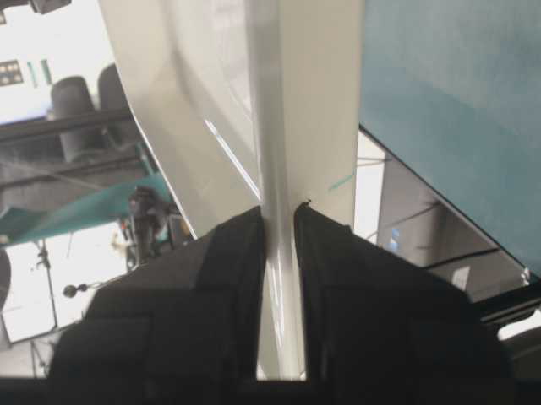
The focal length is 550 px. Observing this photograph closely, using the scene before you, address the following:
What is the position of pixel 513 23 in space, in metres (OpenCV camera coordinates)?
(0.243, -0.185, 0.540)

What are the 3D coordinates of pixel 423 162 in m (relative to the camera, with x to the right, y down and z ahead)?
(0.212, -0.065, 0.743)

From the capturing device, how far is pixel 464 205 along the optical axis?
0.684 meters

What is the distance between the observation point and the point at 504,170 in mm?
602

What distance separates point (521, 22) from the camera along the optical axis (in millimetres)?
530

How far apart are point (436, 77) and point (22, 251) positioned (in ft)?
8.529

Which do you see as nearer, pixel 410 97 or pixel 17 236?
pixel 410 97

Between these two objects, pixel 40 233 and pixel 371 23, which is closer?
pixel 371 23

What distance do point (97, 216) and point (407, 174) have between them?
2.175 metres

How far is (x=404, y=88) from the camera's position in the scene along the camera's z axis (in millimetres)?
742

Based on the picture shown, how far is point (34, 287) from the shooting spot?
291.0cm

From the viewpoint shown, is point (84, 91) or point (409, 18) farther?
point (84, 91)

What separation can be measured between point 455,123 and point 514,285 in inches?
7.94

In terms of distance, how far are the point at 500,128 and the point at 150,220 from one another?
584 mm

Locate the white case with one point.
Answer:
[314, 101]

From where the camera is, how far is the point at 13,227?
2586mm

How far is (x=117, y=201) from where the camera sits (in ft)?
8.833

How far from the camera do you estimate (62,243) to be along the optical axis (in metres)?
2.839
